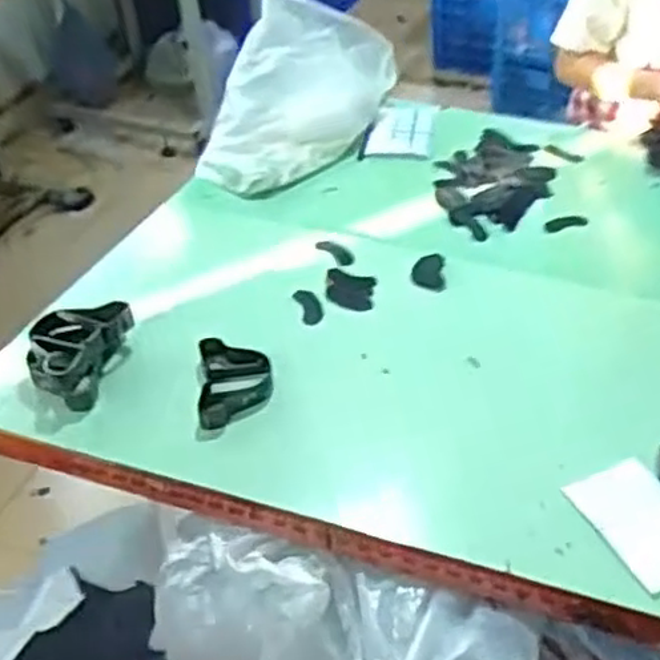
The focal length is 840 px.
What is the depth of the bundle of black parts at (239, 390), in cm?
105.1
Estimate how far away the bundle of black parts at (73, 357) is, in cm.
104.9
